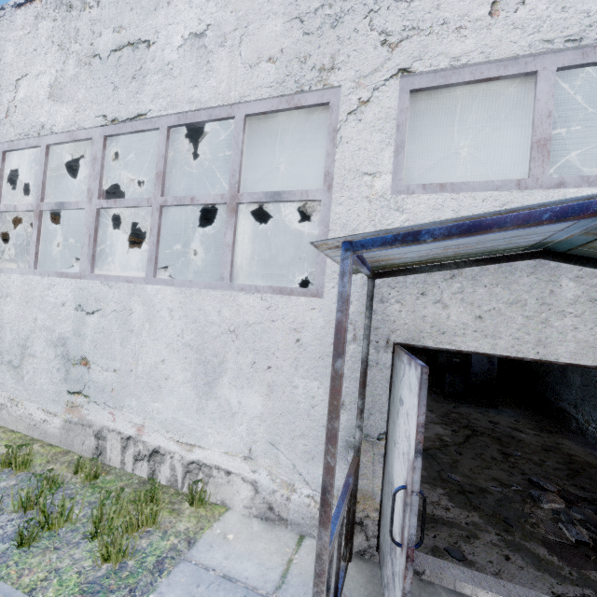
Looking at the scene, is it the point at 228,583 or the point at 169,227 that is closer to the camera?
the point at 228,583

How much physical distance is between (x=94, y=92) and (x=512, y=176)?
10.7m

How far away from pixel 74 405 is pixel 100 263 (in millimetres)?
12845

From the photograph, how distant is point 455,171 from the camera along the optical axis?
9.00 m

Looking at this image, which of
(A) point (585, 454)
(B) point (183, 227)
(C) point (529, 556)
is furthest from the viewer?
(B) point (183, 227)

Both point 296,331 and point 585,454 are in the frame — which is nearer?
point 296,331

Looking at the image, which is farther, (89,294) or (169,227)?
(169,227)

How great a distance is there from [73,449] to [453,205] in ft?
20.7

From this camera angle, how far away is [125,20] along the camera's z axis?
4.73 meters

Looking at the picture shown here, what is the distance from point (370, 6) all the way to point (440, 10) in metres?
0.78

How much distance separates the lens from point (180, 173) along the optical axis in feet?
36.1

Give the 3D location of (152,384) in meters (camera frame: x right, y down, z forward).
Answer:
(-2.06, 1.22, 4.22)

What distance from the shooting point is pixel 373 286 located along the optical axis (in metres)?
3.14

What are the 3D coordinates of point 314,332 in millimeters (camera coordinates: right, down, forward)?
(189, 394, 3457)

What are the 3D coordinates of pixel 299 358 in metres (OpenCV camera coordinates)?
(0.02, 0.71, 3.50)

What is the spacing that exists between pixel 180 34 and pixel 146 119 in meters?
1.29

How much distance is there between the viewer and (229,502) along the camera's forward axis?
12.2 ft

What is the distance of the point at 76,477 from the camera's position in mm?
4070

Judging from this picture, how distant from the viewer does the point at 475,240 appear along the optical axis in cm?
210

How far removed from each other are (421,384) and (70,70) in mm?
7239

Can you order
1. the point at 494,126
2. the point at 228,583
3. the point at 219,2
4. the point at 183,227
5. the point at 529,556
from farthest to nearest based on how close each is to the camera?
the point at 183,227 > the point at 494,126 > the point at 219,2 > the point at 529,556 > the point at 228,583

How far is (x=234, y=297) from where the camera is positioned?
12.6 feet

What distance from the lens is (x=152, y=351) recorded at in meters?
4.25
